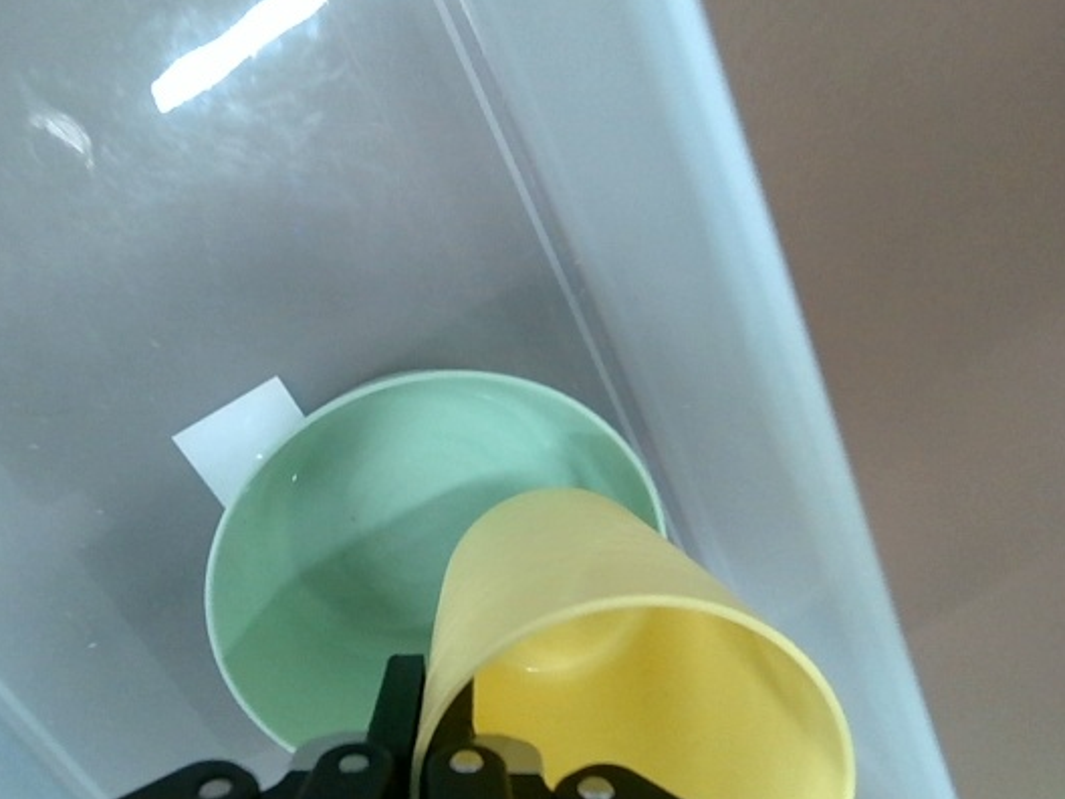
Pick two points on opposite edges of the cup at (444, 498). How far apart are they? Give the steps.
Real size ~ 11.8 cm
Endpoints: (213, 655), (581, 406)
Apparent size = sqrt((581 - 213)**2 + (655 - 406)**2) = 444 px
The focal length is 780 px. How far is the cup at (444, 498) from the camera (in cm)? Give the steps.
Depth = focal length * real size / apparent size = 780 * 11.8 / 444 = 20.7 cm
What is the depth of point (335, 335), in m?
0.226
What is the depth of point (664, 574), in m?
0.140
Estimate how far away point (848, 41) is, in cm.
22.9
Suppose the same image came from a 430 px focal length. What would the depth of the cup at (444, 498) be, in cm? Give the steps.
Depth = focal length * real size / apparent size = 430 * 11.8 / 444 = 11.4 cm
